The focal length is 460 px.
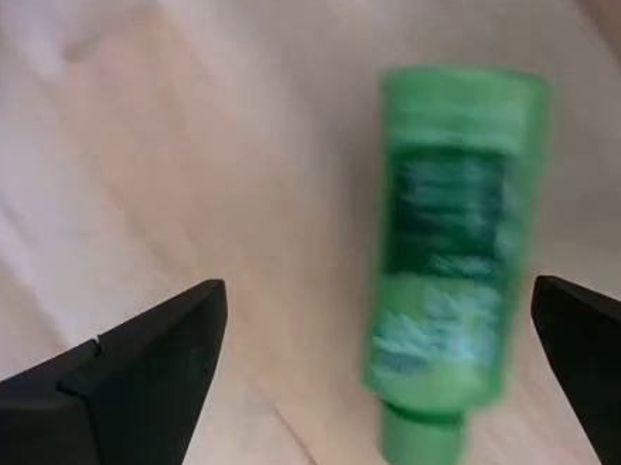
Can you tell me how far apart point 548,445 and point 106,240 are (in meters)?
0.14

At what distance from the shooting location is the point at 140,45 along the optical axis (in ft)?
0.44

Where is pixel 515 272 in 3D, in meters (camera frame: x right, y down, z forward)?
(0.046, 0.009, 0.101)

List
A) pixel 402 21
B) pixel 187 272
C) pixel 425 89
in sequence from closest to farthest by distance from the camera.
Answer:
pixel 425 89
pixel 402 21
pixel 187 272

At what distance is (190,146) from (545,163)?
0.10 metres

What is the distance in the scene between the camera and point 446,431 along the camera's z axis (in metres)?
0.11

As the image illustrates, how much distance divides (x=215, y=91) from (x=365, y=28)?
45 mm

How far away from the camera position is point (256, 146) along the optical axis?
0.13m

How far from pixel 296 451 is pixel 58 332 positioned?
85mm

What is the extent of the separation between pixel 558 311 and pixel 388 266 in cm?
3.7

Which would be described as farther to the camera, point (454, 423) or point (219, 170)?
point (219, 170)

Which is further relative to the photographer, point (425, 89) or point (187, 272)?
point (187, 272)

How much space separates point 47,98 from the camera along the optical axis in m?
0.14

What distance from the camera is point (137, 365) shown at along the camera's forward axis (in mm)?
72

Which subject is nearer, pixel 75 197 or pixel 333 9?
pixel 333 9

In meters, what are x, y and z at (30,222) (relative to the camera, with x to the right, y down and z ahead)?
(-0.087, -0.003, 0.151)

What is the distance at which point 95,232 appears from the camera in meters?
0.15

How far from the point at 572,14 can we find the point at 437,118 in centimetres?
5.2

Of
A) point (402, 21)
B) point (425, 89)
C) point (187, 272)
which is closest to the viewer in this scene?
point (425, 89)

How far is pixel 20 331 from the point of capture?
6.23 inches

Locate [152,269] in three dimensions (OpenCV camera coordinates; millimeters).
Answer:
(-48, 11, 145)

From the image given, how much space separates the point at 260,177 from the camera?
13.4cm

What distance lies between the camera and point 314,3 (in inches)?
4.84
